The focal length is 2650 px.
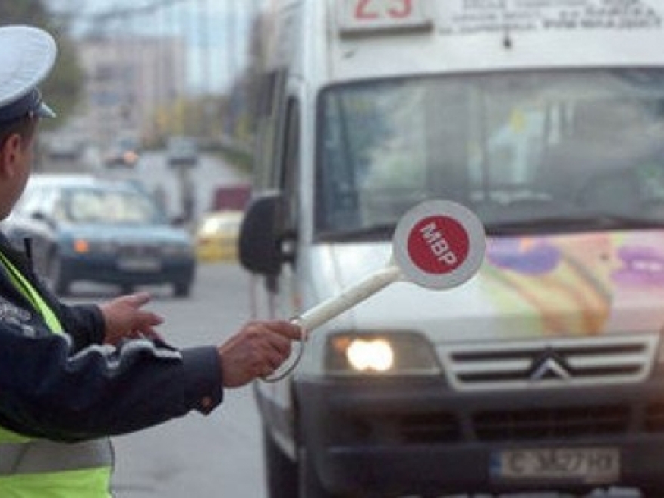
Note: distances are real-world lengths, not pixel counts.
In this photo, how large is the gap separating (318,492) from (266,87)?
3.64 metres

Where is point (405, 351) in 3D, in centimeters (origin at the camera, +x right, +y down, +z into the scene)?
(28, 39, 1002)

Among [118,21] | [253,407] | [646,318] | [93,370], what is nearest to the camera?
[93,370]

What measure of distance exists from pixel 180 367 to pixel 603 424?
19.7 feet

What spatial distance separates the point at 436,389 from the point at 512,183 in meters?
1.11

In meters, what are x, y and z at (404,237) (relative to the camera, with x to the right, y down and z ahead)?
(0.12, -0.02, 4.45)

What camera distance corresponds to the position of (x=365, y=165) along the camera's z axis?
10.7 meters

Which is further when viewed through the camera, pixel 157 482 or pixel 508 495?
pixel 157 482

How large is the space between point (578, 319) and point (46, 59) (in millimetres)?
5875

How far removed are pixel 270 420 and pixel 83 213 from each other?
859 inches

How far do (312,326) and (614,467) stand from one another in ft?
19.4

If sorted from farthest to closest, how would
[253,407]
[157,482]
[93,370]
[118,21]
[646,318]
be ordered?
[118,21] > [253,407] > [157,482] > [646,318] > [93,370]

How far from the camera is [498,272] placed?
10.1 m

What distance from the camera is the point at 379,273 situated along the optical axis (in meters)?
4.36

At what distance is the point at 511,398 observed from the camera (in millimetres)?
10019

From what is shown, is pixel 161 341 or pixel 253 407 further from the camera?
pixel 253 407

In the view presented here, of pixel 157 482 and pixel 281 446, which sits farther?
pixel 157 482

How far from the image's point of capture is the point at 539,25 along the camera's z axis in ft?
36.4

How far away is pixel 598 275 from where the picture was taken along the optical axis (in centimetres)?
1016

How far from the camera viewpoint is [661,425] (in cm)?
1010

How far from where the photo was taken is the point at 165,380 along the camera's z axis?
4223 mm

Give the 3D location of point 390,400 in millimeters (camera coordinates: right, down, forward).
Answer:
(221, 572, 9996)

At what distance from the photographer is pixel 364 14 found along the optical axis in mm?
10948
